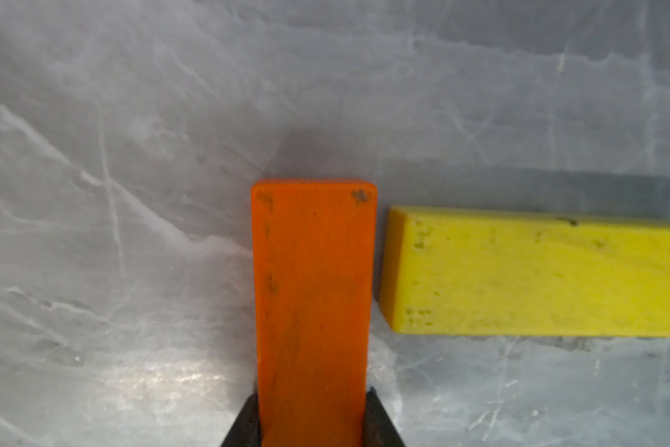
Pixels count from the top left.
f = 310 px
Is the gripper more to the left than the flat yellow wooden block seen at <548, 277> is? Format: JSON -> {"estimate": true}
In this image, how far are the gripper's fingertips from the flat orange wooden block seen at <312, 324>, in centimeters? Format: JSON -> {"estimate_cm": 3.5}
